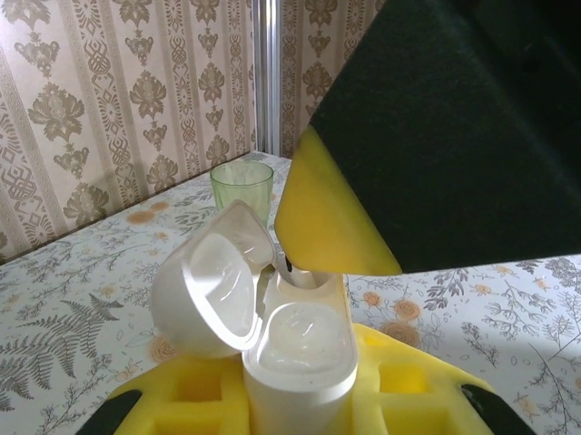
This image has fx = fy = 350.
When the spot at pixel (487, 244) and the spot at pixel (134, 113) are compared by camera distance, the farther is the spot at pixel (134, 113).
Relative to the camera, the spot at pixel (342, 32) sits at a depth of 65 cm.
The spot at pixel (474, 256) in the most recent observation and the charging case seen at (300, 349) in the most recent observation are 4 cm apart.
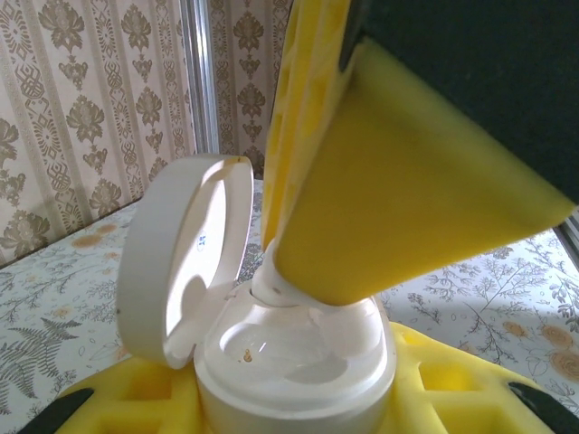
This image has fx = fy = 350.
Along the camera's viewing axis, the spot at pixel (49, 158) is 51 cm out.
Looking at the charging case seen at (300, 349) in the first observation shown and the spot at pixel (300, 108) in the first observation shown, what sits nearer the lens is the charging case seen at (300, 349) in the first observation shown.
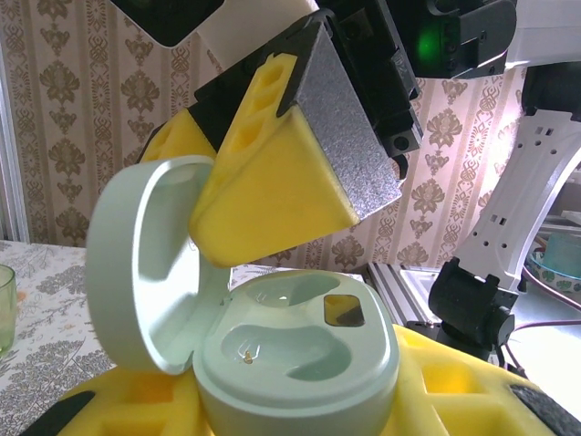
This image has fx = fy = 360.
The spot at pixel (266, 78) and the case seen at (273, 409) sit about 9 cm from each other.
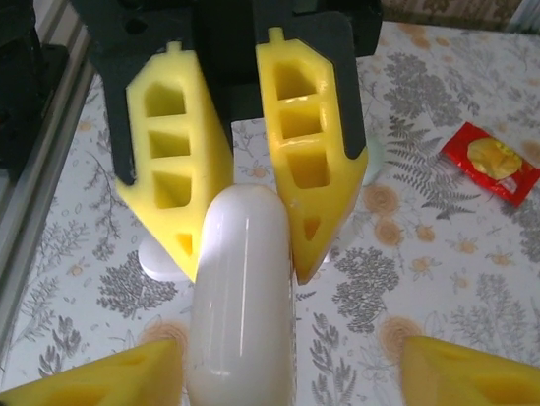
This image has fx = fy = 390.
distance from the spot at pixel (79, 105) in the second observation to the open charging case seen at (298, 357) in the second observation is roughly 62 cm
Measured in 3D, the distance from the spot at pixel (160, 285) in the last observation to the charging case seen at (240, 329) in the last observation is 27 cm.
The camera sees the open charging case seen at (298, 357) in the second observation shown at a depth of 6 cm.
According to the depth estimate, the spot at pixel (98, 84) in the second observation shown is 57 cm from the camera.
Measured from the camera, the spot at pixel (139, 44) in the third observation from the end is 63 cm away.
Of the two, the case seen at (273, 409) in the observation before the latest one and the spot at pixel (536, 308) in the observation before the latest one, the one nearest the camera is the case seen at (273, 409) in the observation before the latest one.
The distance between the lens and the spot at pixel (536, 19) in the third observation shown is 27 cm.
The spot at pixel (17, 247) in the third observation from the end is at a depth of 49 cm.
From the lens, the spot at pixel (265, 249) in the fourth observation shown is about 8 cm away.
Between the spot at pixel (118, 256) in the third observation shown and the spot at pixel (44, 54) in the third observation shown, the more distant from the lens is the spot at pixel (44, 54) in the third observation shown.
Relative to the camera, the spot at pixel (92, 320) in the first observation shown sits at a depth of 36 cm.
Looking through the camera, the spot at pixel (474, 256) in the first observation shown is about 6 cm away.
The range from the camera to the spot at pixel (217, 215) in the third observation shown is 8 cm.
